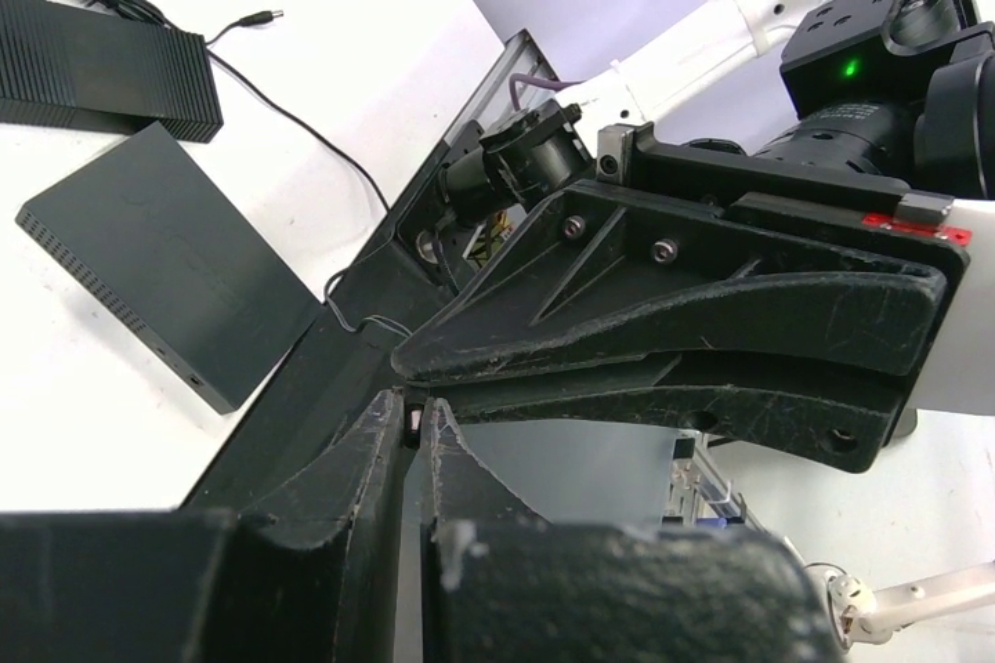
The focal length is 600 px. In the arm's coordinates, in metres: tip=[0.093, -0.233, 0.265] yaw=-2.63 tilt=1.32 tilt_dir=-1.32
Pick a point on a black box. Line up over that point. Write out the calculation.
Black box: at (138, 224)
Spot straight below the gripper: (97, 473)
Offset right in the picture ≈ -0.009 m (measured parallel to the ground, though from here the point appears right of the landing spot)
Offset up in the picture ≈ 0.138 m
Picture right, in the arm's axes = (cos(yaw), sin(yaw)) = (cos(-2.63), sin(-2.63)) = (-0.872, -0.490)
Picture up, in the arm's axes = (-sin(yaw), cos(yaw)) = (0.490, -0.872)
Move = offset right × picture right + offset up × picture up = -0.009 × (-0.872, -0.490) + 0.138 × (0.490, -0.872) = (0.075, -0.116) m
Goal = tip + move = (0.093, -0.233) + (0.075, -0.116) = (0.168, -0.349) m
Length of the move = √(0.075² + (-0.116)²) = 0.138 m
Lined up before moving (within 0.02 m)? 0.138 ≥ 0.02, so no
